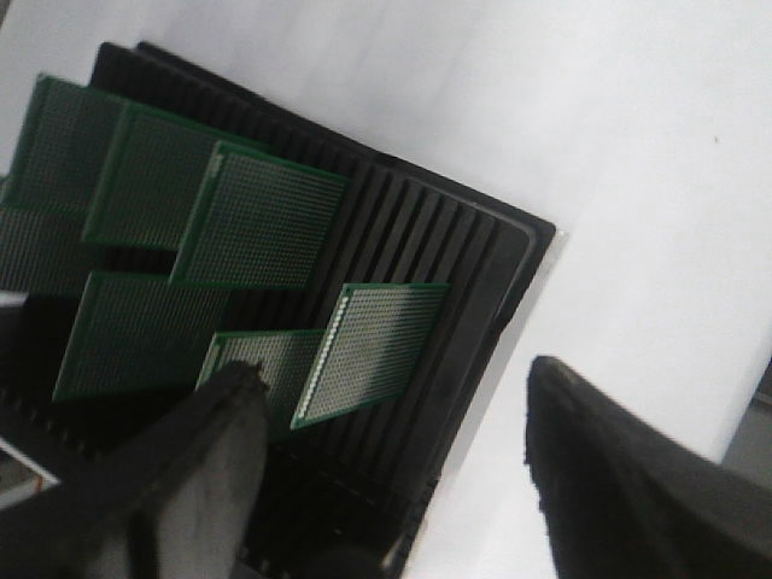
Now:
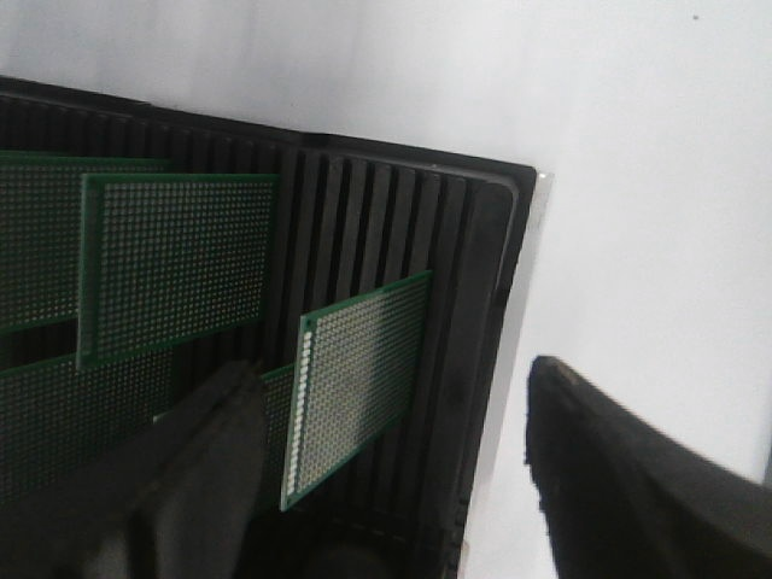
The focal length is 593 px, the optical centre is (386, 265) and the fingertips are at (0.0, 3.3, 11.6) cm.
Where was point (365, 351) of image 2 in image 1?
[382, 329]
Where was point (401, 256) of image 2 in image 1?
[428, 267]
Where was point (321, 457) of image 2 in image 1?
[329, 400]
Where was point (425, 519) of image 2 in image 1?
[396, 489]
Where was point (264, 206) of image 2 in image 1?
[333, 201]
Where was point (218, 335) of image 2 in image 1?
[269, 293]
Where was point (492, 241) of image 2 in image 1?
[504, 275]
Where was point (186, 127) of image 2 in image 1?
[290, 124]
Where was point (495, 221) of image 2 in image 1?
[510, 259]
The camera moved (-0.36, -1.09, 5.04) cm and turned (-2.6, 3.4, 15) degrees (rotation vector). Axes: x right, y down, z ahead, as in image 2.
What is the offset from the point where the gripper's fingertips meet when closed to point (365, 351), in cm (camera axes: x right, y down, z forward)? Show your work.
In image 1: (382, 329)
Lens distortion: small
Without the rotation = (382, 329) rotated by (2.6, -3.4, -15) degrees = (360, 306)
Shift in y = 306 - 351 = -45 px
Pixels from centre = 306 - 265 = 41 px
Depth = (focal length × move down - pixels from centre × move ahead) / shift = (593 × (-1.09) - 41 × 5.04) / (-45) = (-646.37 - 206.64) / (-45) = -853.01 / (-45) = 19.0 cm
Right of the camera = (x - centre x) × depth / focal length = (365 - 386) × 19.0 / 593 = -0.7 cm
Down from the camera = (y - centre y) × depth / focal length = (351 - 265) × 19.0 / 593 = 2.8 cm
Offset = (right, down, depth) - fingertips = (-0.7, 2.8, 19.0) - (0.0, 3.3, 11.6) = (-0.7, -0.5, 7.4) cm
Is that point where the fingertips would close? no
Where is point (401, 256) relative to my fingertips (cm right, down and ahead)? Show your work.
In image 1: (428, 267)
Lens distortion: small
Without the rotation = (428, 267) rotated by (2.6, -3.4, -15) degrees = (389, 234)
Shift in y = 234 - 256 = -22 px
Pixels from centre = 234 - 265 = -31 px
Depth = (focal length × move down - pixels from centre × move ahead) / shift = (593 × (-1.09) - (-31) × 5.04) / (-22) = (-646.37 - (-156.24)) / (-22) = -490.13 / (-22) = 22.3 cm
Right of the camera = (x - centre x) × depth / focal length = (401 - 386) × 22.3 / 593 = 0.6 cm
Down from the camera = (y - centre y) × depth / focal length = (256 - 265) × 22.3 / 593 = -0.3 cm
Offset = (right, down, depth) - fingertips = (0.6, -0.3, 22.3) - (0.0, 3.3, 11.6) = (0.6, -3.6, 10.7) cm
Is that point where the fingertips would close? no
